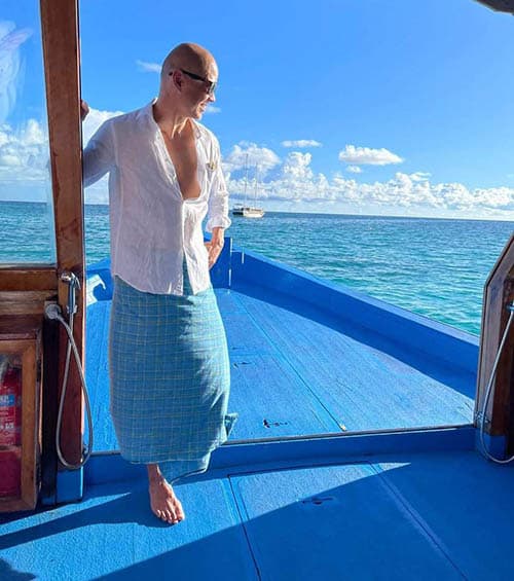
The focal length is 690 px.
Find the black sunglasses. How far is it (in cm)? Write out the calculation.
Location: (203, 79)
Endpoints: (171, 71), (215, 88)
Apparent span = sqrt((215 - 171)**2 + (88 - 71)**2) = 47 px
Real span ~ 16.3 cm
Distance = focal length * real span / apparent span = 690 * 16.3 / 47 = 239.3 cm
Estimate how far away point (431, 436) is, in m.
3.13
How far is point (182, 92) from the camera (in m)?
2.35
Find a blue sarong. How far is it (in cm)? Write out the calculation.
Location: (169, 377)
Endpoints: (160, 295), (177, 478)
Apparent span = sqrt((177 - 160)**2 + (478 - 295)**2) = 184 px
Real span ~ 67.0 cm
Distance = focal length * real span / apparent span = 690 * 67.0 / 184 = 251.2 cm
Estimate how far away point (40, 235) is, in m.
2.61
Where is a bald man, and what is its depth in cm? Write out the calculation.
Location: (164, 278)
Endpoints: (164, 60), (169, 520)
Apparent span = sqrt((169 - 164)**2 + (520 - 60)**2) = 460 px
Real span ~ 164.8 cm
Distance = focal length * real span / apparent span = 690 * 164.8 / 460 = 247.2 cm
